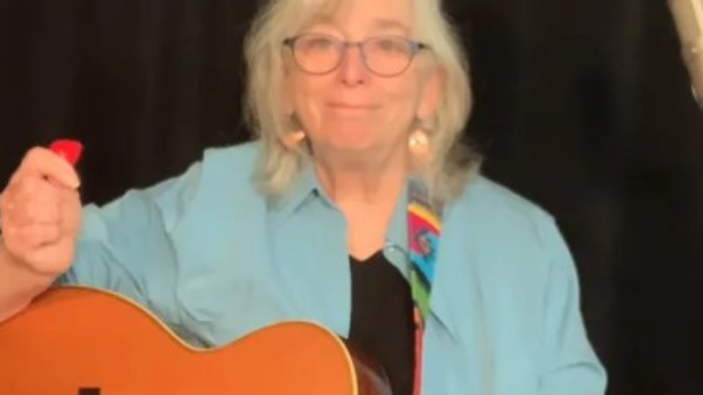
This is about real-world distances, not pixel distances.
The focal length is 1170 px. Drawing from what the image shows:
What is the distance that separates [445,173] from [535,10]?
294mm

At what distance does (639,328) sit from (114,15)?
939 millimetres

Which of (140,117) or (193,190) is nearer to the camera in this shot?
(193,190)

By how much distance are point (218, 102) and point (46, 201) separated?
548 millimetres

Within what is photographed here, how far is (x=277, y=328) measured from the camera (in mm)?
1343

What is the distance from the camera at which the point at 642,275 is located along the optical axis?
1.63 metres

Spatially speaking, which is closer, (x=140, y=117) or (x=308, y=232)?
(x=308, y=232)

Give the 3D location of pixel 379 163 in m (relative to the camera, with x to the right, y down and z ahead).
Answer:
(0.04, -0.04, 1.53)

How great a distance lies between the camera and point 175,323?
151 centimetres

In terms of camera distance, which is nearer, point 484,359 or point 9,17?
point 484,359

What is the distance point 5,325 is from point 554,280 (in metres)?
0.69

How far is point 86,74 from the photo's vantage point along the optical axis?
6.16 feet

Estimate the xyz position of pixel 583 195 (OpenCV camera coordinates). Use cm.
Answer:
(33, 0, 166)

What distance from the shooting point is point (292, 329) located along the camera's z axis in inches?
52.5

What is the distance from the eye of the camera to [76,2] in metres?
1.88

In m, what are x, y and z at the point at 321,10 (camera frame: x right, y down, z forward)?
(-0.04, -0.24, 1.51)

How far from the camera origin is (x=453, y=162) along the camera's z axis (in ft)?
5.28

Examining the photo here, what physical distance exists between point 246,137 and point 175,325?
423 mm

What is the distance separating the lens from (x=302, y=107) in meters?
1.52

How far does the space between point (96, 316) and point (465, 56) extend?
0.62 meters

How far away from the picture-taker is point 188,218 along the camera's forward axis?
5.03ft
